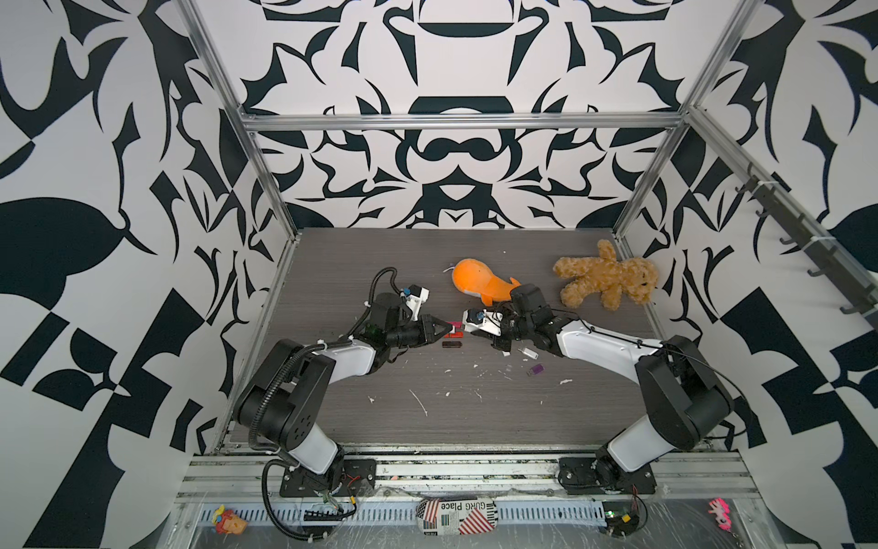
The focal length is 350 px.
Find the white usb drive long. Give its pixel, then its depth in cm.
(527, 352), 93.4 cm
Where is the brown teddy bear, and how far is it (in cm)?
(634, 279), 100.0 cm
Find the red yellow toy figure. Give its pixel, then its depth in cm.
(225, 520), 67.8 cm
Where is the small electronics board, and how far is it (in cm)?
(618, 514), 72.5 cm
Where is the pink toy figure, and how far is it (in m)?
(721, 510), 0.712 m
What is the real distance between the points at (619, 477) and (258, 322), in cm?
100.6
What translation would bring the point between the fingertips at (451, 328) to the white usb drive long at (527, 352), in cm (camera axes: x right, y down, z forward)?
20.9, 7.6, 6.1
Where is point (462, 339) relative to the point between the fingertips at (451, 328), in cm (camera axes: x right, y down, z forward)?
3.5, 4.8, 9.2
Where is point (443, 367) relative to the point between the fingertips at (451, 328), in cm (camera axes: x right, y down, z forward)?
-1.8, 11.2, 4.7
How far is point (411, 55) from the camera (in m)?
0.825
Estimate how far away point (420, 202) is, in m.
1.182
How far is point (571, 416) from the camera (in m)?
0.839
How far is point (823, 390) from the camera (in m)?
0.612
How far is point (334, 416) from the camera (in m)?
0.853
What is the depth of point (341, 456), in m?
0.687
